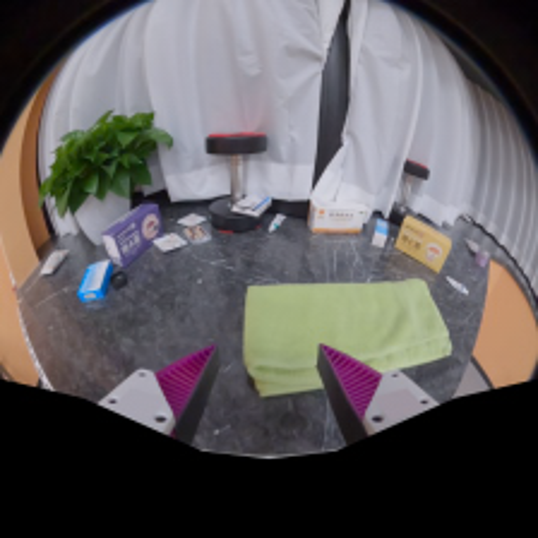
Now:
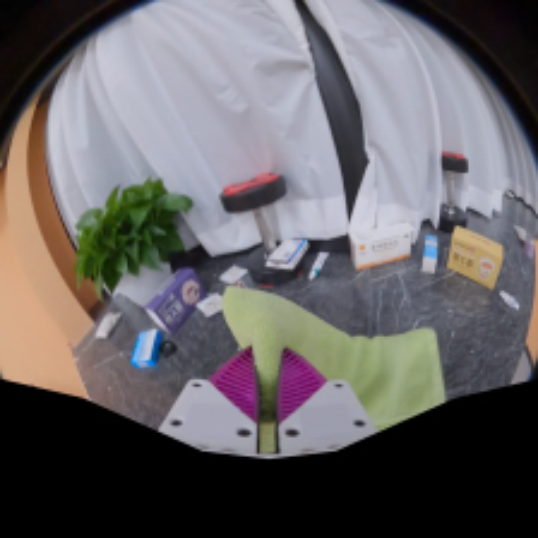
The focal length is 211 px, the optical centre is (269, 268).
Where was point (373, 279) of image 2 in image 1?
[328, 241]
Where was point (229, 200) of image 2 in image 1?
[215, 141]
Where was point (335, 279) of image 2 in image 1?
[292, 235]
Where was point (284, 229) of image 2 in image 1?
[251, 186]
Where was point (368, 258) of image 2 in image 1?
[325, 223]
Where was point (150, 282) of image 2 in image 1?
[108, 214]
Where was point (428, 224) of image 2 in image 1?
[379, 214]
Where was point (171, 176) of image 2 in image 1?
[163, 113]
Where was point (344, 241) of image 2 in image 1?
[304, 206]
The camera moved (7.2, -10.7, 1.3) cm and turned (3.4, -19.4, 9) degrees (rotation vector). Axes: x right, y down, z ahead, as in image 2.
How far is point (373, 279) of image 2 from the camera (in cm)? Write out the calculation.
Match in image 1: (328, 241)
Lens distortion: too large to triangulate
Estimated depth: about 46.0 cm
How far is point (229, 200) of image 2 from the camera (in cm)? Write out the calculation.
Match in image 1: (215, 141)
Lens distortion: too large to triangulate
Estimated depth: about 44.7 cm
